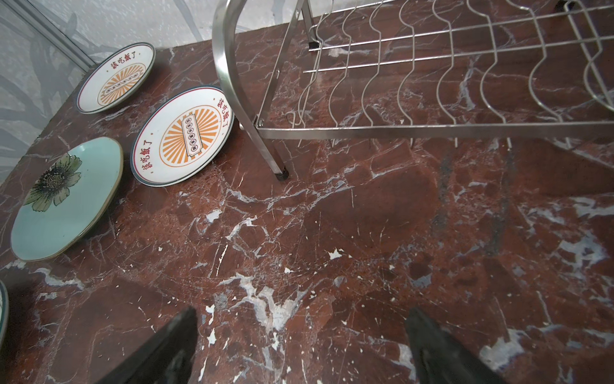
[INFO] sideways offset of the orange sunburst at pixel x=173, y=152 from fingertips (centimeters; use signs: + is right): -19.7
[INFO] remaining TCP advance to the dish rack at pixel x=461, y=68 (centimeters): 23.9
[INFO] left or right from the fingertips to the dish rack: right
[INFO] the dish rack up/down offset (gripper frame) (centimeters; positive means up): 9.8
